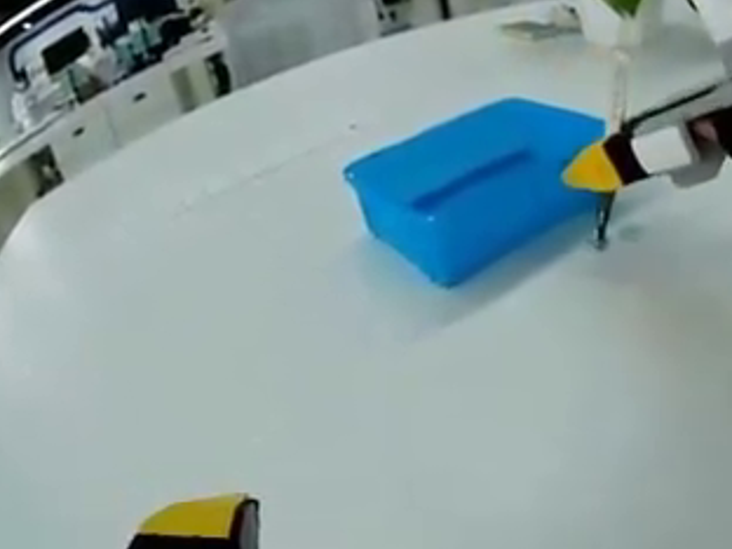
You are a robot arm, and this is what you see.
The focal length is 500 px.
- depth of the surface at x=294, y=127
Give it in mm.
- Roughly 662 mm from the viewpoint.
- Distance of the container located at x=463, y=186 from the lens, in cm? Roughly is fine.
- Depth: 39 cm.
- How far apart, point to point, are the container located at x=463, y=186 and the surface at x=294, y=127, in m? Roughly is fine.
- Straight line: 0.35 m.
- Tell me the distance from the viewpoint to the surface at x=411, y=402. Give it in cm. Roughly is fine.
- It's roughly 24 cm from the lens.
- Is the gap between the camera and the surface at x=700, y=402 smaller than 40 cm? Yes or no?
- Yes
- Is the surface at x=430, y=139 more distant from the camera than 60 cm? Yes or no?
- No
